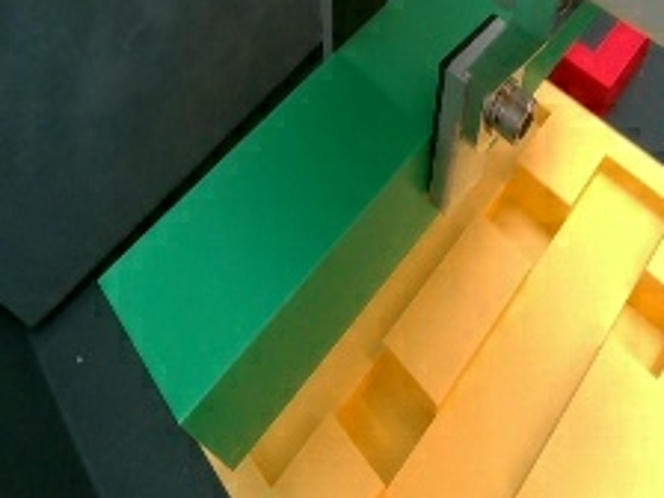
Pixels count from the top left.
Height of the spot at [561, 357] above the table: 43 millimetres
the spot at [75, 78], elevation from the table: 63 millimetres
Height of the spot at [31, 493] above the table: 40 millimetres
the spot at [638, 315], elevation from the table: 30 millimetres
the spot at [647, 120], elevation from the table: 0 millimetres
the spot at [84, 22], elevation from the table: 77 millimetres
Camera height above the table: 253 millimetres
